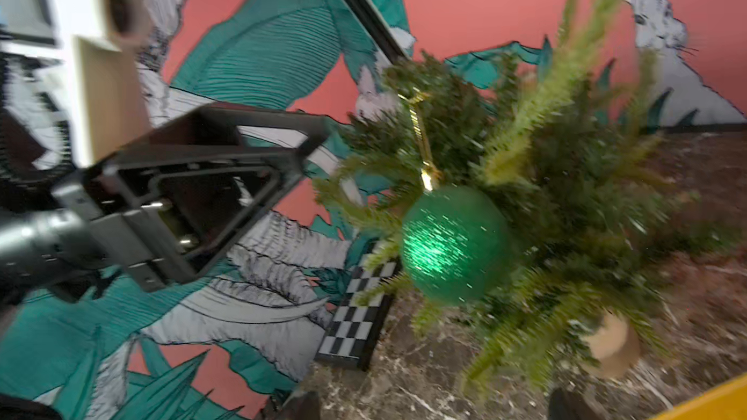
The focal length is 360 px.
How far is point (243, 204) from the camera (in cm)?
20.4
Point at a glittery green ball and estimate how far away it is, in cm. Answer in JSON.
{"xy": [455, 255], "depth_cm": 17.0}
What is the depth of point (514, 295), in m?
0.231
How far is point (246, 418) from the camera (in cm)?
77.8
